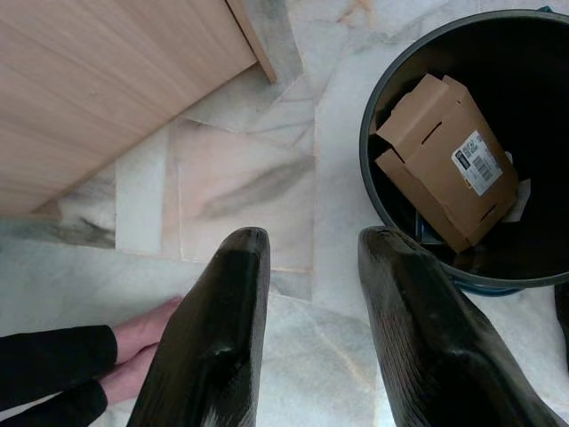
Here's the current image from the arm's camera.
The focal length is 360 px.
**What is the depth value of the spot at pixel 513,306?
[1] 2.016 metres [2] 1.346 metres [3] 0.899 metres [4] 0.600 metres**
[4] 0.600 metres

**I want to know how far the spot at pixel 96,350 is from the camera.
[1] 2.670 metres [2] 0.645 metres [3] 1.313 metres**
[2] 0.645 metres

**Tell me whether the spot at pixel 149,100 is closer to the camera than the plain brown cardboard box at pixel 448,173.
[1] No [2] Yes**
[1] No

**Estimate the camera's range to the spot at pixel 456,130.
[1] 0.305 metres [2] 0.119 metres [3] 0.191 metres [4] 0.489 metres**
[4] 0.489 metres

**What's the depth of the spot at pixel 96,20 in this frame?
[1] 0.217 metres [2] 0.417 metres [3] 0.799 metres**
[2] 0.417 metres

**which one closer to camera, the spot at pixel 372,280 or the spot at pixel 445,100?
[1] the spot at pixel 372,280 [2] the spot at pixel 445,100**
[1] the spot at pixel 372,280

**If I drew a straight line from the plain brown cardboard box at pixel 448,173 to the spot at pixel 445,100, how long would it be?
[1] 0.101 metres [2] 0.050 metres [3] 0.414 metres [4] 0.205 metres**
[1] 0.101 metres

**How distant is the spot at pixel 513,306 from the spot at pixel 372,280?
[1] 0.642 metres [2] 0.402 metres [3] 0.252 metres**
[1] 0.642 metres

